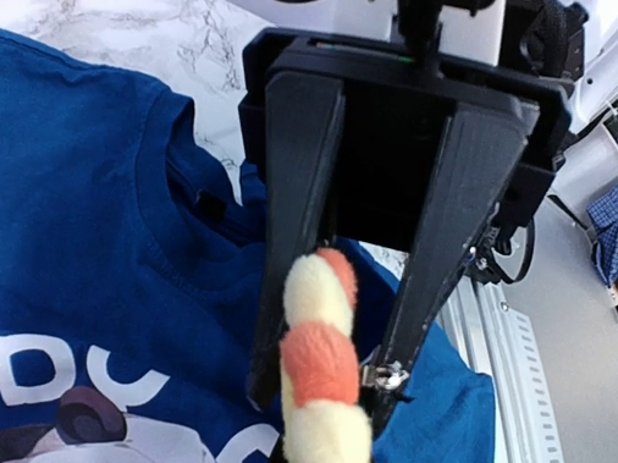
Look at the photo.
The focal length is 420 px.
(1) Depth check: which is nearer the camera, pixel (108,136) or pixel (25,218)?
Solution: pixel (25,218)
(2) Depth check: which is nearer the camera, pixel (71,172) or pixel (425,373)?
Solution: pixel (71,172)
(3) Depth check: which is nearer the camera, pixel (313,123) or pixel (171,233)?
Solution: pixel (313,123)
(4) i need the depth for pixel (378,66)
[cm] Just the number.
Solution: 10.3
